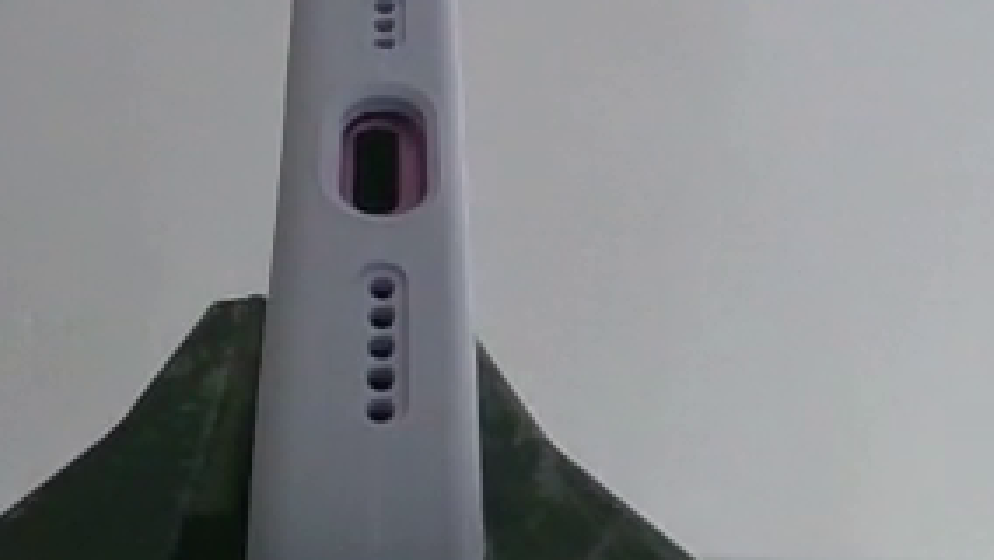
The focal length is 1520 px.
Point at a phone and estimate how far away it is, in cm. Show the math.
Pixel: (362, 526)
Opposite edges: (253, 448), (477, 448)
Apparent size = 477 - 253 = 224 px
Actual size ≈ 1.3 cm
Depth = focal length · actual size / apparent size = 1520 · 1.3 / 224 = 8.8 cm
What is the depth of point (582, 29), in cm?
92.0
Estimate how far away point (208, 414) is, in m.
0.11
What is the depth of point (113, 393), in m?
0.86
